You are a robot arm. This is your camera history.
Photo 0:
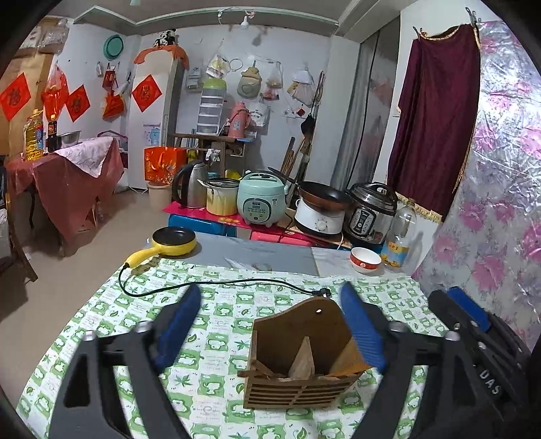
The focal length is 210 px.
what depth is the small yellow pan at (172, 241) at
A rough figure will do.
60 cm
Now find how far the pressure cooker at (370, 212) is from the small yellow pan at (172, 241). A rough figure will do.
78 cm
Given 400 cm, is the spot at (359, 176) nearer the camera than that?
yes
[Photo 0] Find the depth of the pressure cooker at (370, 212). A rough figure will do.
83 cm
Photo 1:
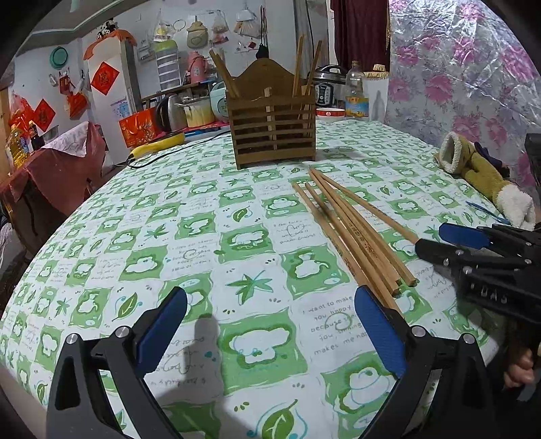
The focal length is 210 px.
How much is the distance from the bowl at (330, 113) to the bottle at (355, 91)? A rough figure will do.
21 cm
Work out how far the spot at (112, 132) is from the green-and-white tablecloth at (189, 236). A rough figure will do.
271 cm
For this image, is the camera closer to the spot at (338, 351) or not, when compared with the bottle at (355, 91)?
yes
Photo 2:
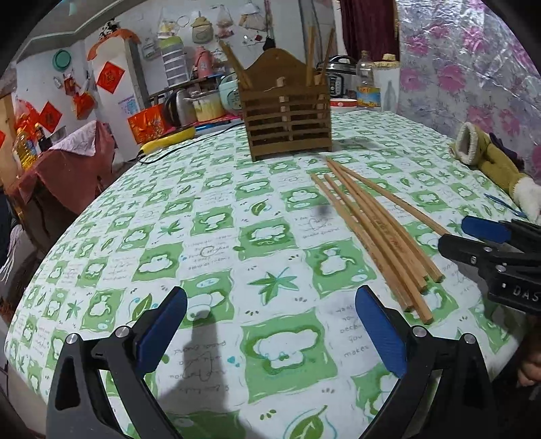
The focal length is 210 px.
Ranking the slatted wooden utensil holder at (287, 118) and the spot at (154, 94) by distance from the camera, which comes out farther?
the spot at (154, 94)
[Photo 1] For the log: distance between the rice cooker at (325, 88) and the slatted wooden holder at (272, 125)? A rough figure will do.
79 cm
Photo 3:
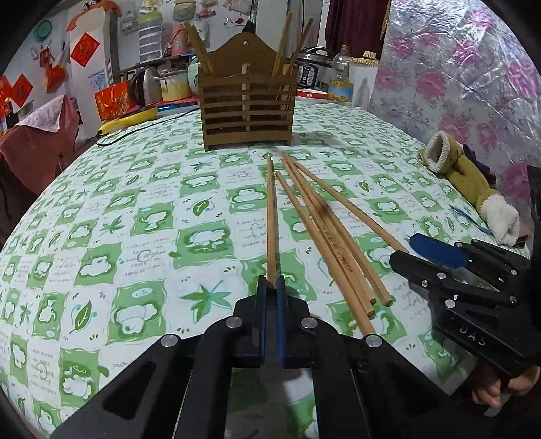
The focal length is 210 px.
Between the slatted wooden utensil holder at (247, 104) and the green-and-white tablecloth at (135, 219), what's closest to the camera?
the green-and-white tablecloth
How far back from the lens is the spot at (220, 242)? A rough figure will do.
16 cm
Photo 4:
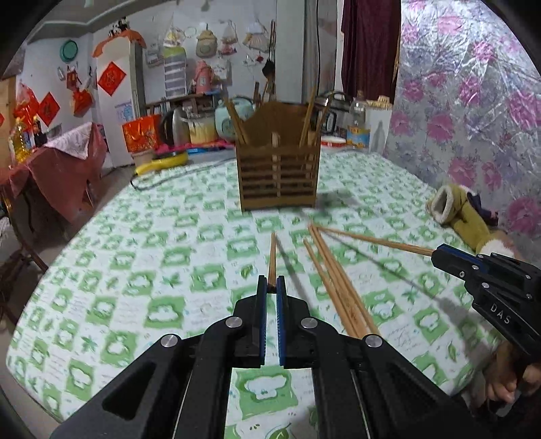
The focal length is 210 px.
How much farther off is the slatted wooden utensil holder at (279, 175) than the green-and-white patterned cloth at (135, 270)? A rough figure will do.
11 cm
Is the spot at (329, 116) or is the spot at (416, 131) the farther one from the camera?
the spot at (329, 116)
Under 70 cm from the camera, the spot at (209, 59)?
no
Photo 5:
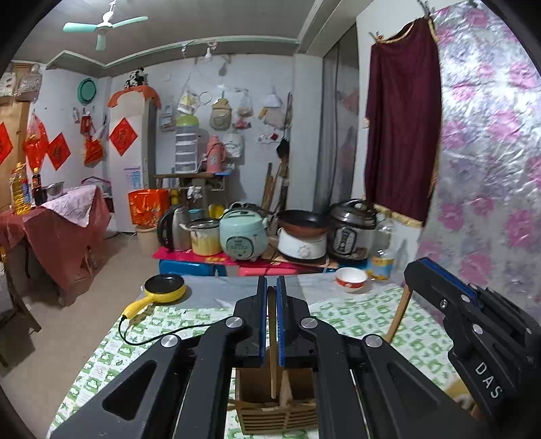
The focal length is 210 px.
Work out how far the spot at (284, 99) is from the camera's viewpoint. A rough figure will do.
203 cm
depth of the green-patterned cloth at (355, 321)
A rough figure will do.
53 cm
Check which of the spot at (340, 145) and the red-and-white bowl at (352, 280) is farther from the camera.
the spot at (340, 145)
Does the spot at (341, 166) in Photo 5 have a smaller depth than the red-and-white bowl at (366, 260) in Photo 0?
no
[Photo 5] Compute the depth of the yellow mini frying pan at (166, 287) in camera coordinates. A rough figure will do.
62 cm
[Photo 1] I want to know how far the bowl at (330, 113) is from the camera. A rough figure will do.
70 cm
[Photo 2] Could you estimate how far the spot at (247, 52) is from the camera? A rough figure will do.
173 cm
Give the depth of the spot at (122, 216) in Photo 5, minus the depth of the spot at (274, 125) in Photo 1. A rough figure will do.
177 cm
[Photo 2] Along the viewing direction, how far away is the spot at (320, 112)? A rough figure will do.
29 cm
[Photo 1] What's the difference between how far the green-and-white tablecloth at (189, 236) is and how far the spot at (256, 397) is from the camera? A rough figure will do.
12 cm
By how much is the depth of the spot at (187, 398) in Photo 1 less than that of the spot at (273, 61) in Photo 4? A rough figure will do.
173 cm
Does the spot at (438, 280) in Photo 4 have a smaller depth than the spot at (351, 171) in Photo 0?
yes
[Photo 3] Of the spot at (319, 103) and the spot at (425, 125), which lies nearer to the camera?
the spot at (425, 125)
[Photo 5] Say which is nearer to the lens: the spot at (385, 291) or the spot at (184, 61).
the spot at (385, 291)
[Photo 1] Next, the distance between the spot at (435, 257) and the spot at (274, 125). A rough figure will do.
29 cm
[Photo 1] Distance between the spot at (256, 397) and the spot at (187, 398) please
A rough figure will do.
4 cm
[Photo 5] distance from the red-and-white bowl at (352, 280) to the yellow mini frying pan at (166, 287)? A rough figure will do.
65 cm
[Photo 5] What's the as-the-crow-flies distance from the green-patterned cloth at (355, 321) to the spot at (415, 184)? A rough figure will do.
54 cm
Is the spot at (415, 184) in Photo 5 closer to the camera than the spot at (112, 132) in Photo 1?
yes
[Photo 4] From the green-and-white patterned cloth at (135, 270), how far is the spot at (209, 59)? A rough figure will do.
254 cm
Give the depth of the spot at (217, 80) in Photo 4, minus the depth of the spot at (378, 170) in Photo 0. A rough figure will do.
67 cm
